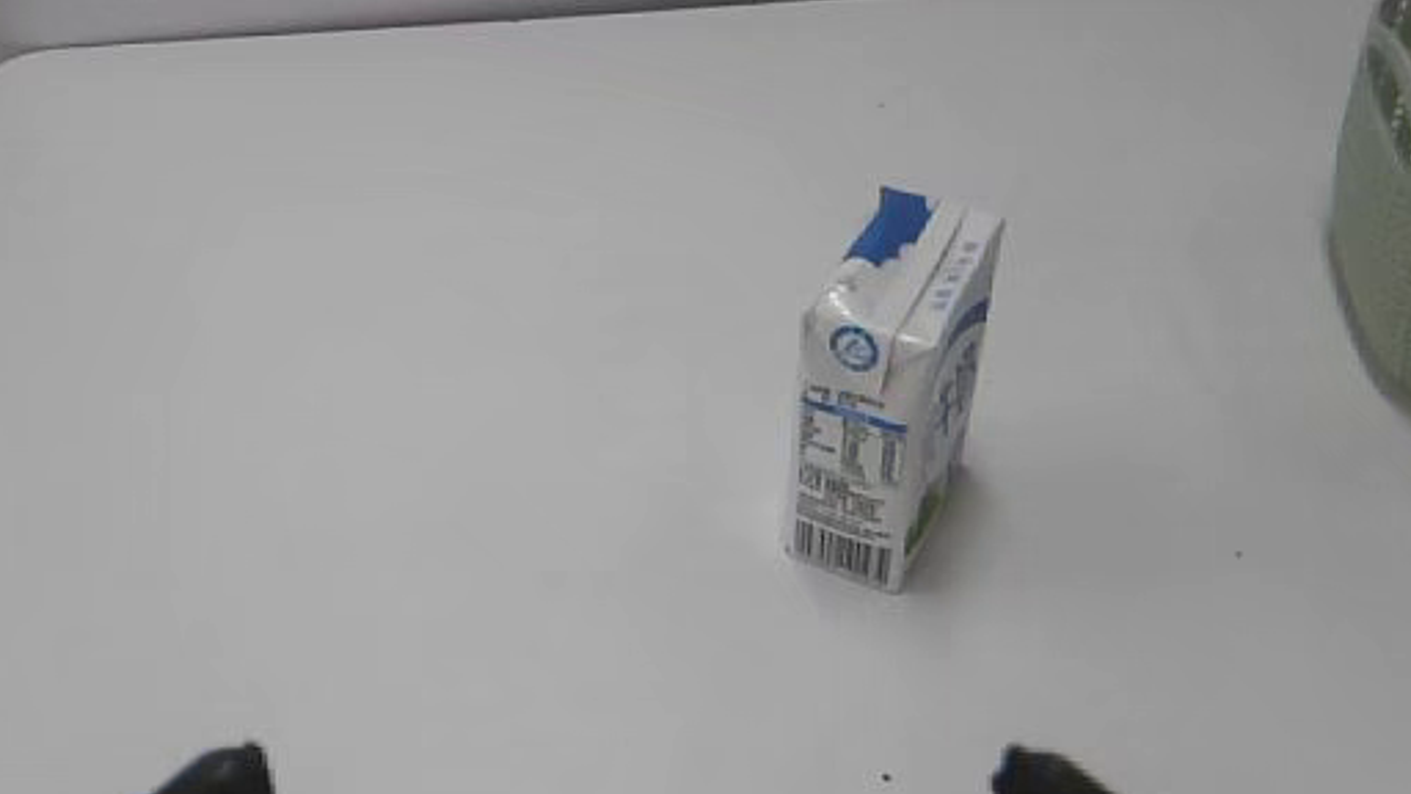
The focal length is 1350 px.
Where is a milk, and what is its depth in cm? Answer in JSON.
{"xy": [894, 326], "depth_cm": 34.6}
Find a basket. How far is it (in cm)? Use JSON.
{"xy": [1409, 293], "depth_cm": 45.8}
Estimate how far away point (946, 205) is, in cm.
37.8
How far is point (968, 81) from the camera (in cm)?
64.1
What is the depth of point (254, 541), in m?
0.46
